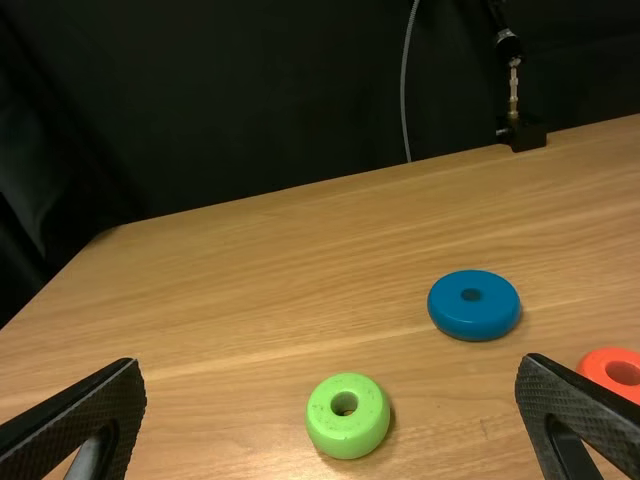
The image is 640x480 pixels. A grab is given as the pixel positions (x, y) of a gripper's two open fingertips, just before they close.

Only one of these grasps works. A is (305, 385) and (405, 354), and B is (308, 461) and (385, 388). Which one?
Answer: B

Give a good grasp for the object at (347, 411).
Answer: [[292, 440], [406, 403]]

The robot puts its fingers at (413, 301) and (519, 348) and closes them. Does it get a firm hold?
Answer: Yes

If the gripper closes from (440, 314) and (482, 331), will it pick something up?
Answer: No

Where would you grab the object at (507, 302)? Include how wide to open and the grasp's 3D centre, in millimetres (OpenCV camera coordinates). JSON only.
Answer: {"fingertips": [[414, 309], [535, 311]], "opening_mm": 88, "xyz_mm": [115, 56, 300]}

